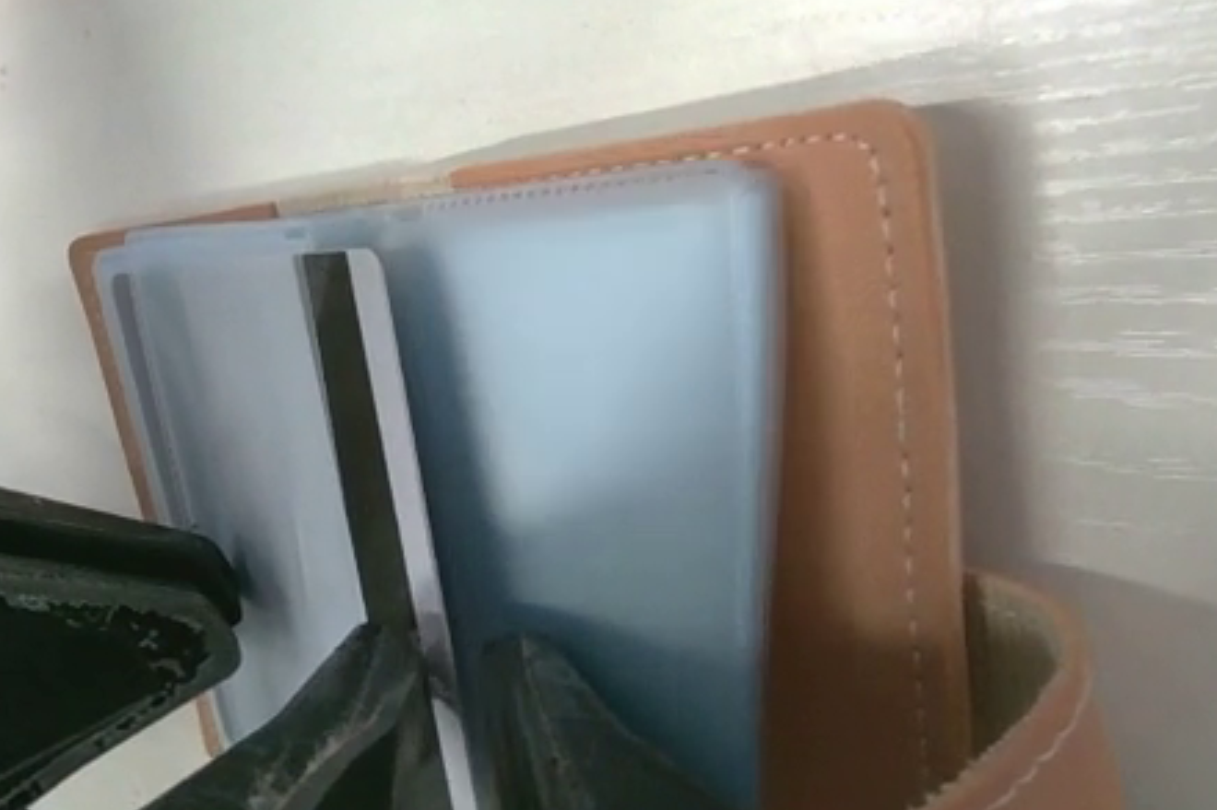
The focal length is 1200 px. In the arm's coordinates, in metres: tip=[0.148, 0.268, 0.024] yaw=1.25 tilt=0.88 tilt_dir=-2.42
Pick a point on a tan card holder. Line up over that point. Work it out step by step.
Tan card holder: at (930, 714)
Spot straight below the gripper: (478, 640)
Error right in the picture ≈ 0.056 m
Error up in the picture ≈ 0.016 m, after correcting for the viewing angle (in raw pixels, the point is below the landing spot)
Picture right, in the arm's axes = (cos(yaw), sin(yaw)) = (cos(1.25), sin(1.25)) = (0.315, 0.949)
Picture up, in the arm's axes = (-sin(yaw), cos(yaw)) = (-0.949, 0.315)
Move = error right × picture right + error up × picture up = 0.056 × (0.315, 0.949) + 0.016 × (-0.949, 0.315) = (0.002, 0.058) m
Goal = tip + move = (0.148, 0.268) + (0.002, 0.058) = (0.150, 0.326) m
Length of the move = √(0.002² + 0.058²) = 0.058 m
Already lined up (within 0.02 m)? 0.058 ≥ 0.02, so no
